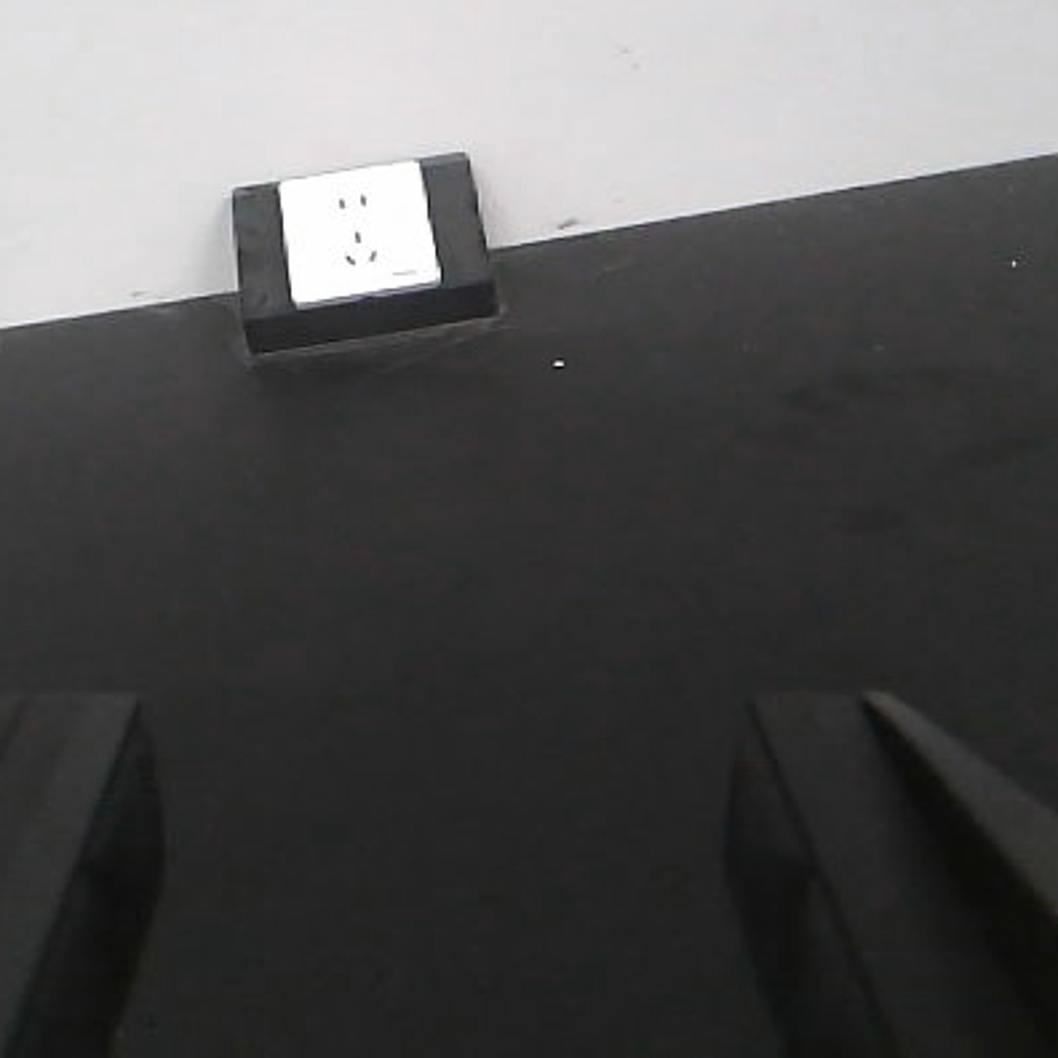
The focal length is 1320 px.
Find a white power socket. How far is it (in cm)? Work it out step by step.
Position in the image: (356, 225)
Opposite edges: (287, 244), (427, 222)
Apparent span = √((427 - 287)² + (244 - 222)²) = 142 px
True span ≈ 8.2 cm
Distance = focal length · true span / apparent span = 1320 · 8.2 / 142 = 76.2 cm
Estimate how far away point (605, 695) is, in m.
0.50
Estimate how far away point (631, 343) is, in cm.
71.3
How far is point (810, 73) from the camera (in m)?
0.79
